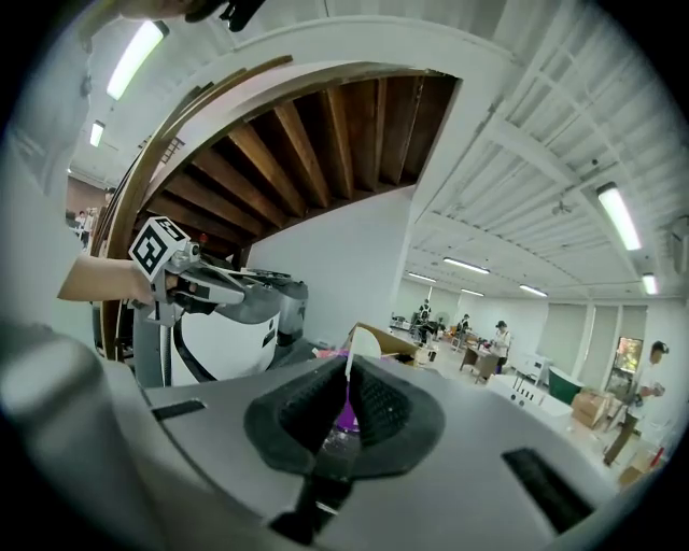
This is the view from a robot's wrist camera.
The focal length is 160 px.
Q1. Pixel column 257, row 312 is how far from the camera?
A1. Roughly 1.9 feet

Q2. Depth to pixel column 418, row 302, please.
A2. Roughly 16.3 feet

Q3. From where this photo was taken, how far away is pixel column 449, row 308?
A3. Roughly 15.7 feet

